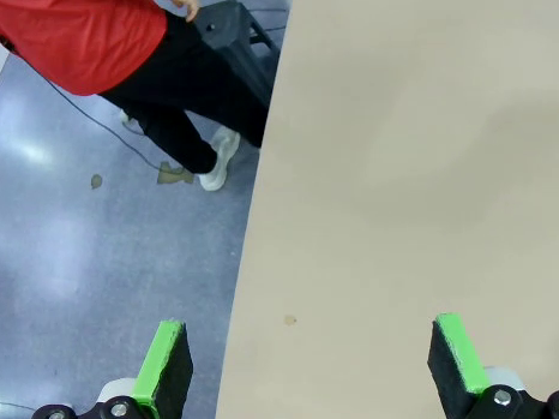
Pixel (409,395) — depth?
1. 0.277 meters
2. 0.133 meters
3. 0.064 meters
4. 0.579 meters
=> 4
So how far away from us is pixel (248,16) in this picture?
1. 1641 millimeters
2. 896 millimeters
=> 1
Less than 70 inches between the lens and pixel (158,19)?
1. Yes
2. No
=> 1
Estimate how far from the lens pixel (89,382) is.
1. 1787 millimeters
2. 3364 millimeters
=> 1
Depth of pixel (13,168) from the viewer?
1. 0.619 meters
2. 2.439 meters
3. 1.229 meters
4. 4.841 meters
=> 2
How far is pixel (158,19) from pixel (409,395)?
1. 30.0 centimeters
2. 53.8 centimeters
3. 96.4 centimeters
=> 3
